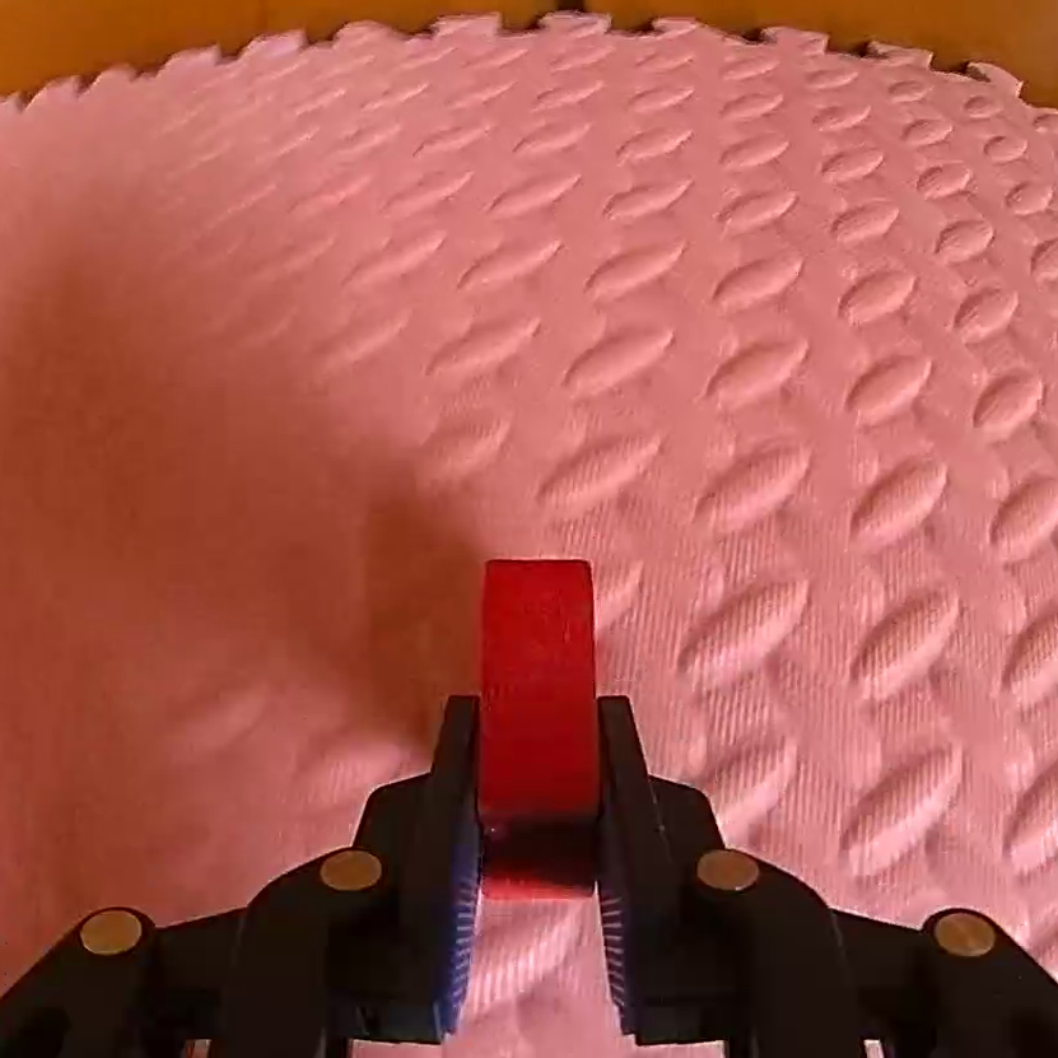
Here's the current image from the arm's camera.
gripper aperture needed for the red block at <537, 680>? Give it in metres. 0.016 metres
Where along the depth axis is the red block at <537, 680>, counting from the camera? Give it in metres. It's roughly 0.102 metres from the lens.
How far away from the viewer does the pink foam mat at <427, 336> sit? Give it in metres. 0.185 metres.
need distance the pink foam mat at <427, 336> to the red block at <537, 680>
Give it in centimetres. Best guess: 10.9 centimetres.
